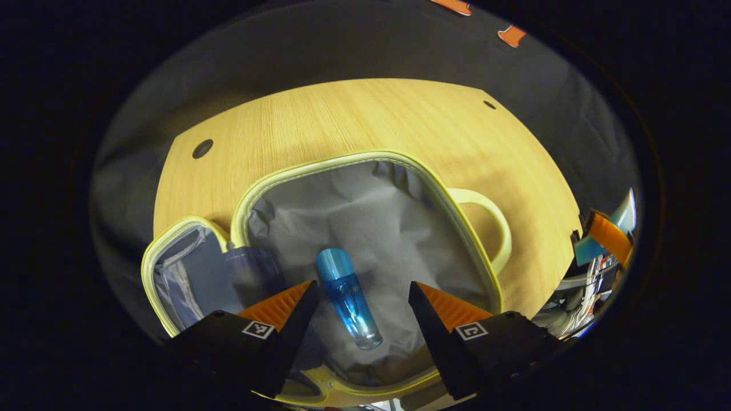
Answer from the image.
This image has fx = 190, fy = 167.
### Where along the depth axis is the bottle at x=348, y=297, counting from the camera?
~166 mm.

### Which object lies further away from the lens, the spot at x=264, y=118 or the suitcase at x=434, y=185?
The spot at x=264, y=118.

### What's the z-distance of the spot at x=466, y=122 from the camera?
~378 mm.

